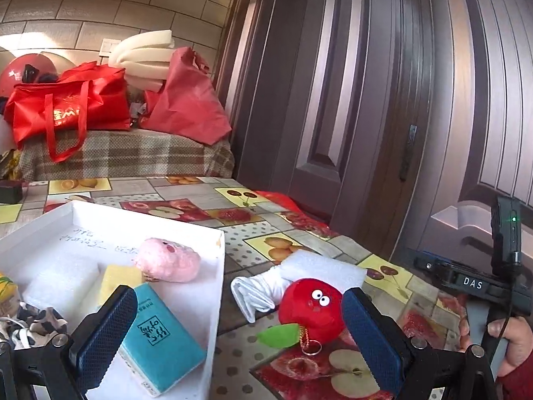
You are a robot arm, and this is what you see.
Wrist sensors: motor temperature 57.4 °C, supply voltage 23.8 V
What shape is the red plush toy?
The red plush toy is roughly round.

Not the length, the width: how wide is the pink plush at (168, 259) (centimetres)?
The width of the pink plush at (168, 259) is 4.2cm.

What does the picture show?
A gripper faces a table with a fruit-patterned cover, holding a white tray of items and a red plush toy with a face, while a hand holds another device at the right and red bags sit in the background.

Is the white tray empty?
No, the white tray has several items in it.

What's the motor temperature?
The motor temperature is 57.4 °C.

